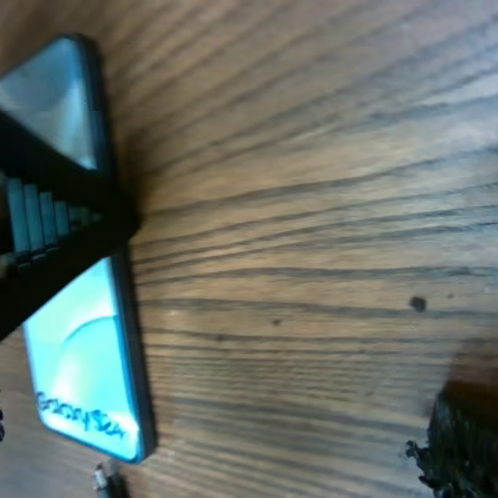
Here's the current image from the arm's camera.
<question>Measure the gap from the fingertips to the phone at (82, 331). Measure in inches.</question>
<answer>4.0 inches</answer>
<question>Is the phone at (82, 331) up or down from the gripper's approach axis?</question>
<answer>down</answer>
